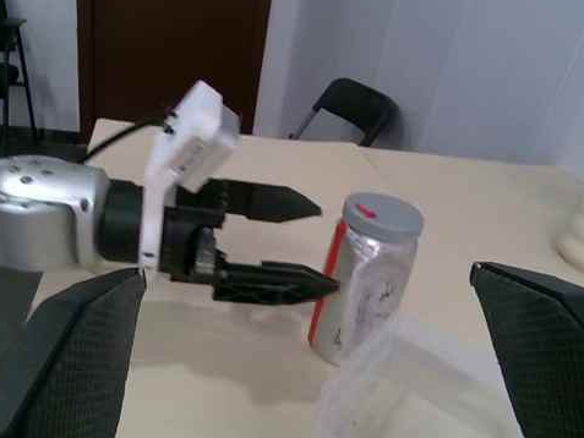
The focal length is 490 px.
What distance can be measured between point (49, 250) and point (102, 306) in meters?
0.20

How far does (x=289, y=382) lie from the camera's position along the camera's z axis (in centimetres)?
31.8

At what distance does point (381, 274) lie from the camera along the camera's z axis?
0.31 meters

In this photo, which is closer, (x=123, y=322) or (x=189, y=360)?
(x=123, y=322)

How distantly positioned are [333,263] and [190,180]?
0.368 feet

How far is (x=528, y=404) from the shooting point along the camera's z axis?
0.272ft

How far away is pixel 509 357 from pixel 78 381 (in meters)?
0.07

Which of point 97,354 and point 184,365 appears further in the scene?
point 184,365

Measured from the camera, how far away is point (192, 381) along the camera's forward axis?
0.30m

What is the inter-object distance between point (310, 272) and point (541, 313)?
20.8 centimetres

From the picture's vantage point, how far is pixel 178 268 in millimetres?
268

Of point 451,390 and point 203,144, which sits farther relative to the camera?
point 451,390

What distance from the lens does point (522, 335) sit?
0.279 ft

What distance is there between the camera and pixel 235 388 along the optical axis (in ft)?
0.99

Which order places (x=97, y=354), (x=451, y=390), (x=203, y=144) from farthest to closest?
(x=451, y=390), (x=203, y=144), (x=97, y=354)

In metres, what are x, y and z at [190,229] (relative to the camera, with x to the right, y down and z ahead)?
(-0.055, 0.005, 0.264)

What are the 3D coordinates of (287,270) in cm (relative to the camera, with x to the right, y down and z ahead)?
(-0.3, 2.9, 27.8)

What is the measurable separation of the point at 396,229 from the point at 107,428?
0.791 ft

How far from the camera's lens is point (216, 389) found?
29.9cm

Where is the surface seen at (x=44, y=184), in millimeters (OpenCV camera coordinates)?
(-129, -18, 250)

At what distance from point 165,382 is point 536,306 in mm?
260

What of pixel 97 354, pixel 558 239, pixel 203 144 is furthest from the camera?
pixel 558 239

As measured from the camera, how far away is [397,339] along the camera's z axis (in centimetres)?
34.7
